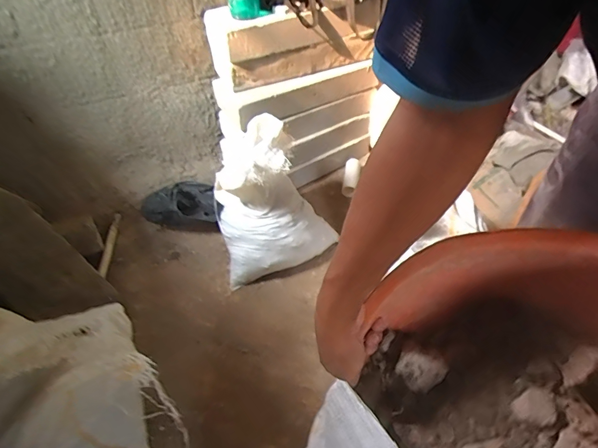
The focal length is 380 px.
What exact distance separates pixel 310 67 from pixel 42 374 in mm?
1057

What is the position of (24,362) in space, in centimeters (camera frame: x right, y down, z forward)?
(-40.7, 20.6, 56.9)

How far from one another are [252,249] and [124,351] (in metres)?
0.58

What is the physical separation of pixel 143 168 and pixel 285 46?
2.090 ft

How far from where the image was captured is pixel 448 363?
483mm

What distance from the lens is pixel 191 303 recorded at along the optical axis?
1.11 meters

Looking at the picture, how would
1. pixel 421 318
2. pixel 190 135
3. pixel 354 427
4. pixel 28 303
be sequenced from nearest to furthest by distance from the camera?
1. pixel 354 427
2. pixel 421 318
3. pixel 28 303
4. pixel 190 135

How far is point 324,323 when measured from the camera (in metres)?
0.41

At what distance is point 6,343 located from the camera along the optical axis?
1.883ft

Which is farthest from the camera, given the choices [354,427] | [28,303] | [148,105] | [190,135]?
[190,135]

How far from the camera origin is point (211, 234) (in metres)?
1.30

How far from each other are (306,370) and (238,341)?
0.657 feet

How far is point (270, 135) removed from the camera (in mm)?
1225

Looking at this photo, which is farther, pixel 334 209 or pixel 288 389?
pixel 334 209

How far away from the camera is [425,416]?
0.48 m

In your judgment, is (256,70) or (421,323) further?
(256,70)

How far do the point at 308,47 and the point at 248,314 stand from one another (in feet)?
2.70

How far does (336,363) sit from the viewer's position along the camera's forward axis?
1.405 feet

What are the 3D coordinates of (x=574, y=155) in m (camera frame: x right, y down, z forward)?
(0.362, -0.090, 0.504)

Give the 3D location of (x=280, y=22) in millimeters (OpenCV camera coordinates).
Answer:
(-52, -576, 1096)

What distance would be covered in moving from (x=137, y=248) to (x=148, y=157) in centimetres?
33.2

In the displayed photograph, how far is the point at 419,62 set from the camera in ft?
0.83

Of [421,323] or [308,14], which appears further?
[308,14]
